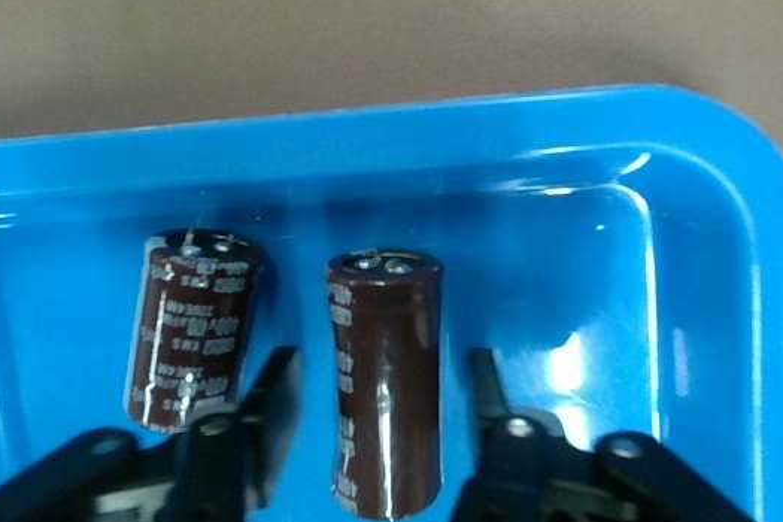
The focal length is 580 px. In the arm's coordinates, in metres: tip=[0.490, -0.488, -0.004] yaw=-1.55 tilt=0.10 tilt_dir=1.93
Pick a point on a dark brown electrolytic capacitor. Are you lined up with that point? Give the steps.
Dark brown electrolytic capacitor: pixel (384, 384)
Going straight down, the gripper lands at: (381, 399)
Offset right in the picture: about 0.006 m
Offset up in the picture: about 0.022 m
Picture right, in the arm's axes = (cos(yaw), sin(yaw)) = (cos(-1.55), sin(-1.55)) = (0.021, -1.000)
Picture up, in the arm's axes = (-sin(yaw), cos(yaw)) = (1.000, 0.021)
Move = offset right * picture right + offset up * picture up = 0.006 * (0.021, -1.000) + 0.022 * (1.000, 0.021) = (0.022, -0.006) m
New position = tip + move = (0.490, -0.488) + (0.022, -0.006) = (0.512, -0.494) m
Distance to move = sqrt(0.022^2 + (-0.006)^2) = 0.023 m
Lined up (within 0.02 m)? 0.023 >= 0.02, so no
